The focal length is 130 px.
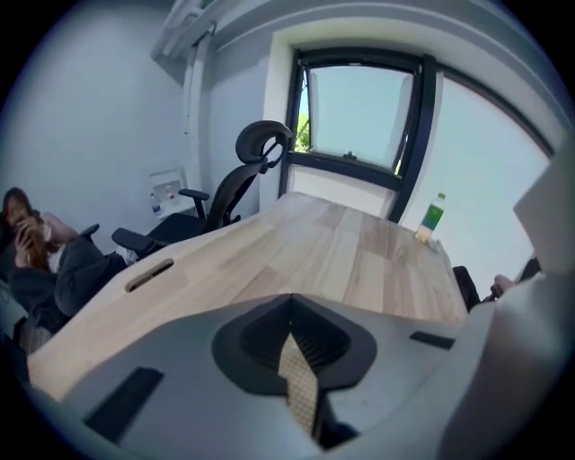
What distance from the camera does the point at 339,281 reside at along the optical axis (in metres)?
0.24

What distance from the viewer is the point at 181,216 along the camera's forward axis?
87.2 cm

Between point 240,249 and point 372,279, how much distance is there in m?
0.29

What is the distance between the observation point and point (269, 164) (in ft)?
1.62

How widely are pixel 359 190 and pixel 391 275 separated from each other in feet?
2.52

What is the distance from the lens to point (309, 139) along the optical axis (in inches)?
43.81

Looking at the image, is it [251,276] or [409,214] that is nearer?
[251,276]

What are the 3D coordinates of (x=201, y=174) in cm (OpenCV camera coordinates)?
(-80.1, -50.3, 108.8)

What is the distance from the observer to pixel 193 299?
0.574 ft

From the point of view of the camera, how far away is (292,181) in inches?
44.43

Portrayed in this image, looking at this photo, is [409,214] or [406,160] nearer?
[406,160]

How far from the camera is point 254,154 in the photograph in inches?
15.99

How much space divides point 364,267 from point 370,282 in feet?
0.14

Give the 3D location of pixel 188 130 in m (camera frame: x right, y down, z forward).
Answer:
(-0.830, -0.818, 0.828)

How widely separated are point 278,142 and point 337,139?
0.83 m

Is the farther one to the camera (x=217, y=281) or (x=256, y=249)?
(x=256, y=249)

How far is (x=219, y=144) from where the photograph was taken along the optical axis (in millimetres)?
984
